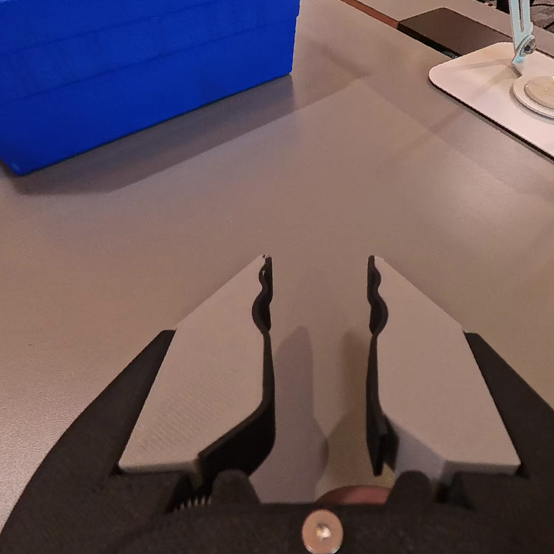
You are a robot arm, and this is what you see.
camera distance point (453, 21) minus the grey table at pixel (400, 214): 19.8 cm
depth diff the bin at pixel (108, 57) - point (333, 375): 7.5 cm
measured depth of point (267, 75): 35.8 cm
the bin at pixel (108, 57) to the grey table at pixel (400, 214) straight line: 23.1 cm
